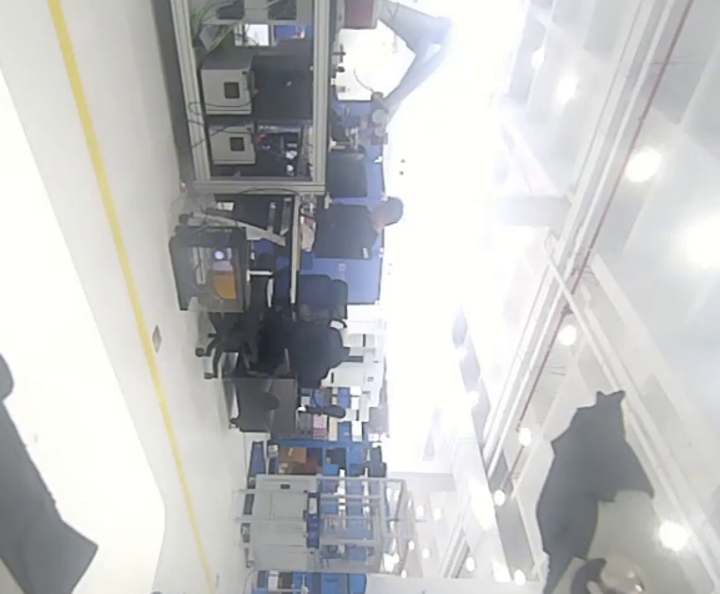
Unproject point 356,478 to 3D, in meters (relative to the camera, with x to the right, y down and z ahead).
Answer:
(-0.067, 2.233, 6.417)

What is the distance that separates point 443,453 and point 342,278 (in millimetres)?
3845

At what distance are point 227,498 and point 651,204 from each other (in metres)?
5.132

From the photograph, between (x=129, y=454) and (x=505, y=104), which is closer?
(x=129, y=454)

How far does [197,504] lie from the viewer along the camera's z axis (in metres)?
3.863

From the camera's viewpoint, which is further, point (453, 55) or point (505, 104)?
point (505, 104)

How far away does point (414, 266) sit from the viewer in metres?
6.948

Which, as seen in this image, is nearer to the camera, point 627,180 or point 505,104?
point 627,180

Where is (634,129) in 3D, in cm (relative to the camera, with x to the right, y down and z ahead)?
(269.9, -156.9, 630.3)

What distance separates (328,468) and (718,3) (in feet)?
18.651

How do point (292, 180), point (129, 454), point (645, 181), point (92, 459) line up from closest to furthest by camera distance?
1. point (92, 459)
2. point (129, 454)
3. point (292, 180)
4. point (645, 181)

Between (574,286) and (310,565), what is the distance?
4.579 meters

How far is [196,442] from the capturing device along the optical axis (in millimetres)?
3817

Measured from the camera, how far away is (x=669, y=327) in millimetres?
5832

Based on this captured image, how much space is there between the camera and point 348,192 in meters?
4.020

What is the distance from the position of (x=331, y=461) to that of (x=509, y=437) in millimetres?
2527

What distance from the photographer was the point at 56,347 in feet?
1.756

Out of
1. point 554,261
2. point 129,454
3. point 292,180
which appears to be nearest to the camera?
point 129,454

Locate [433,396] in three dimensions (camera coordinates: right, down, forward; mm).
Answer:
(931, 1388, 7330)

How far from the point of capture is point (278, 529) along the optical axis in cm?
608.7

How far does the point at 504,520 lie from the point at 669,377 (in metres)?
2.761

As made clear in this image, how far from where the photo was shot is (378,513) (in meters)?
6.310

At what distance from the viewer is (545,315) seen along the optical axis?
7.313m
